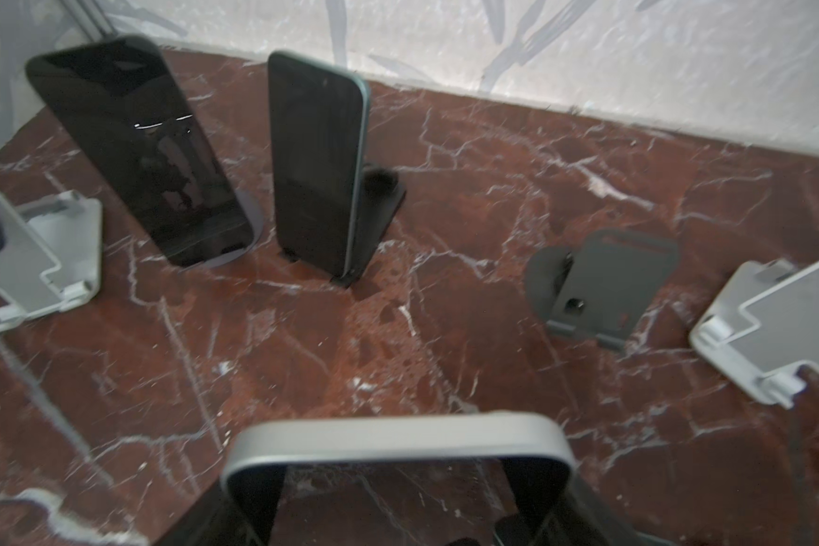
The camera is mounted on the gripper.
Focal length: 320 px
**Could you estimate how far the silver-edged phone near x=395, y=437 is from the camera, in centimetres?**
6.0 centimetres

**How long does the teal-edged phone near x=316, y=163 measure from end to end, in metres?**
0.144 metres

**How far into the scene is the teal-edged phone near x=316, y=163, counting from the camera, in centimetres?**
22.0 centimetres

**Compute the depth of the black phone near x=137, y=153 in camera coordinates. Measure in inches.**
8.4 inches

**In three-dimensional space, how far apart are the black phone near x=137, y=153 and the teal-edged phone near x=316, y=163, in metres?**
0.120 metres

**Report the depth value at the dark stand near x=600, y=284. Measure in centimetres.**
22.2 centimetres

